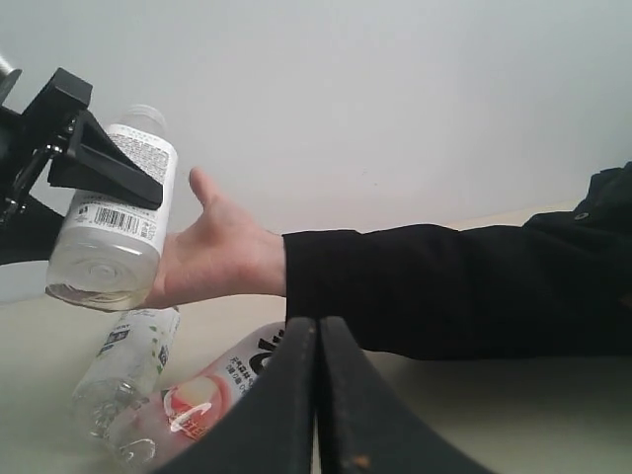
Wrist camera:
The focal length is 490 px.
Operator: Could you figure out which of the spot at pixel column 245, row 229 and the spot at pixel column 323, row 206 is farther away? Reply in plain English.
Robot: Of the spot at pixel column 245, row 229 and the spot at pixel column 323, row 206, the one farther from the camera is the spot at pixel column 323, row 206.
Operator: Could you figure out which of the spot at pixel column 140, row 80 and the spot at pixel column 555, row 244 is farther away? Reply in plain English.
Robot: Of the spot at pixel column 140, row 80 and the spot at pixel column 555, row 244, the one farther from the camera is the spot at pixel column 140, row 80.
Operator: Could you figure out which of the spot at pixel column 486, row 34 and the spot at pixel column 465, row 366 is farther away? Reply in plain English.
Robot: Of the spot at pixel column 486, row 34 and the spot at pixel column 465, row 366, the one farther from the camera is the spot at pixel column 486, row 34.
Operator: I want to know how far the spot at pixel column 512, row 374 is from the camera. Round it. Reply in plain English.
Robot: The spot at pixel column 512, row 374 appears at a camera distance of 39 cm.
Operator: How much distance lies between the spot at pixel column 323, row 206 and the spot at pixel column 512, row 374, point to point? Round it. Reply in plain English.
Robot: The 3D distance between the spot at pixel column 323, row 206 and the spot at pixel column 512, row 374 comes to 34 cm.
